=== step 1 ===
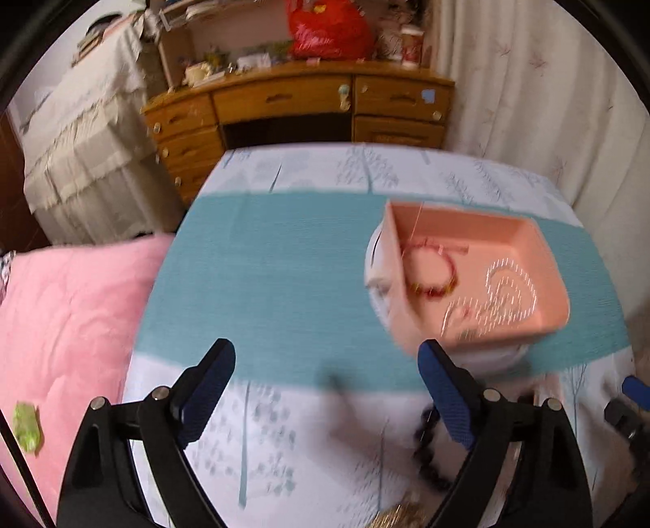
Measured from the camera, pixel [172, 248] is 26 centimetres away.
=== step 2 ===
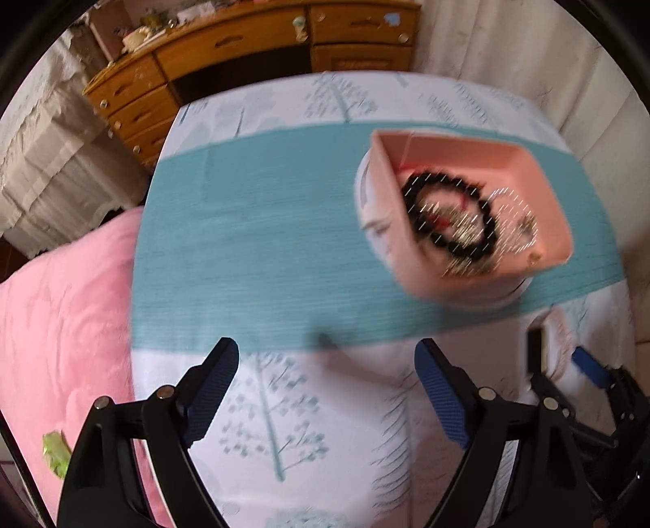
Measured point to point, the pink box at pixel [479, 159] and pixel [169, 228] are 32 centimetres apart.
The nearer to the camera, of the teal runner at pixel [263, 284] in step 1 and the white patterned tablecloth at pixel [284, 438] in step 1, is the white patterned tablecloth.
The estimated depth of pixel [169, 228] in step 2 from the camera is 21 centimetres.
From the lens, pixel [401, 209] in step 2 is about 15 centimetres away.
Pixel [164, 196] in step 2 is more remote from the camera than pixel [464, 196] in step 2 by 4 centimetres.
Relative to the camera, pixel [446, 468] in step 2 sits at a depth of 14 centimetres.
